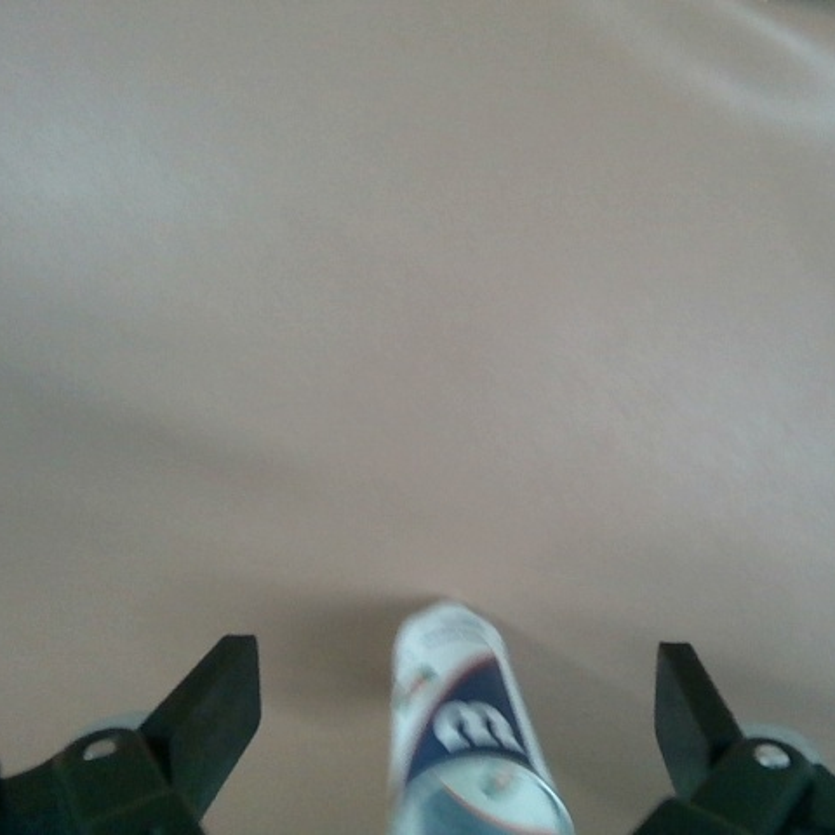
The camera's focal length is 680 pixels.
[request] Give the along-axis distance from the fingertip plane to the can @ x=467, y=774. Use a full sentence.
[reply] Projected onto the approach axis, the distance from the fingertips to the can @ x=467, y=774 comes to 10.6 cm.
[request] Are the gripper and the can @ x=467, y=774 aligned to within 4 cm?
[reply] no
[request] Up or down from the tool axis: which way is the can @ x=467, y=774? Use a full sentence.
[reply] In the end effector's frame, the vertical direction toward the can @ x=467, y=774 is down.
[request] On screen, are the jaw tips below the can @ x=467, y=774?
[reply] No.
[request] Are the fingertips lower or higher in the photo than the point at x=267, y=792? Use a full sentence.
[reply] In the photo, the fingertips appear higher than the point at x=267, y=792.
